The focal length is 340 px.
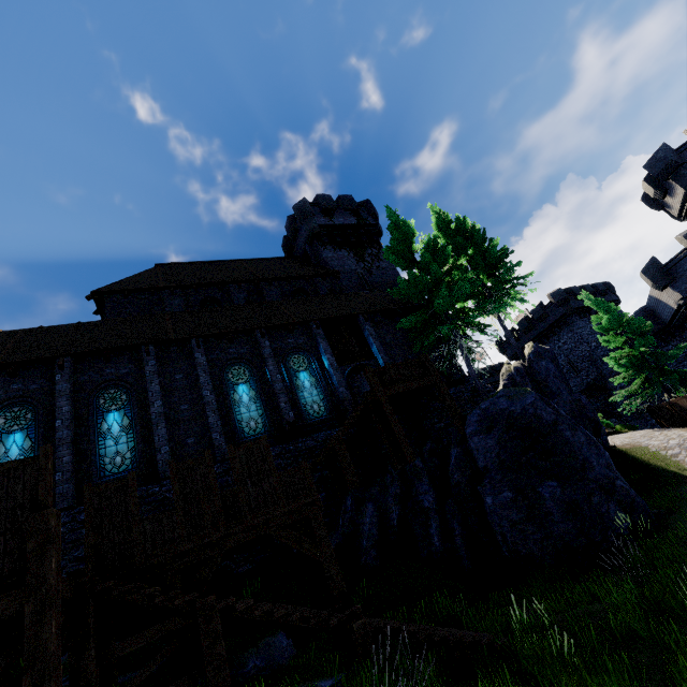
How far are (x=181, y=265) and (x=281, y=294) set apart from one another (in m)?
8.54

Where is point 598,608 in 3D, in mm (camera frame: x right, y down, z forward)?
(6117, 6349, 8242)

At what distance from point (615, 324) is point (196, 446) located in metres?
27.8

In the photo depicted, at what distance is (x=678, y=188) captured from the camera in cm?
2414

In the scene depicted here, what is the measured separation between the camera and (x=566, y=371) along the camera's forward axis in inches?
1601

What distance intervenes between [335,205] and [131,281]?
17.1 meters

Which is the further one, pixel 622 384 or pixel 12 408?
pixel 622 384

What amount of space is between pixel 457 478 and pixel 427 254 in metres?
10.7

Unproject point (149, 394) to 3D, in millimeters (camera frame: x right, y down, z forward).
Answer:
(-7866, 2070, 13945)

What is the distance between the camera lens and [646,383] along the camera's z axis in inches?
936

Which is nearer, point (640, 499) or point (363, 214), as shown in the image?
point (640, 499)

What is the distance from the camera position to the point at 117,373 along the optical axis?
1448cm

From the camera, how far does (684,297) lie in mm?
24078

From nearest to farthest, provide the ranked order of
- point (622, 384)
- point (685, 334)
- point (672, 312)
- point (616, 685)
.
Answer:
point (616, 685), point (672, 312), point (685, 334), point (622, 384)

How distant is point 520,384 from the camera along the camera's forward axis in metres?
18.2

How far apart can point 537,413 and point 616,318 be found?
55.3 ft

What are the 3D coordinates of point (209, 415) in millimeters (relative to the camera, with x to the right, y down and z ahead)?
(-5508, 2986, 14156)

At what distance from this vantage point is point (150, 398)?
13.9 m

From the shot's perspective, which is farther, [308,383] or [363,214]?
[363,214]

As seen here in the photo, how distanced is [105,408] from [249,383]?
564cm

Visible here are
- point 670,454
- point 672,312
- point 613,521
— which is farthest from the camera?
point 672,312

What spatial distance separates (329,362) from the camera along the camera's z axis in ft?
57.0

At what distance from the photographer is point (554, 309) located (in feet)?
132
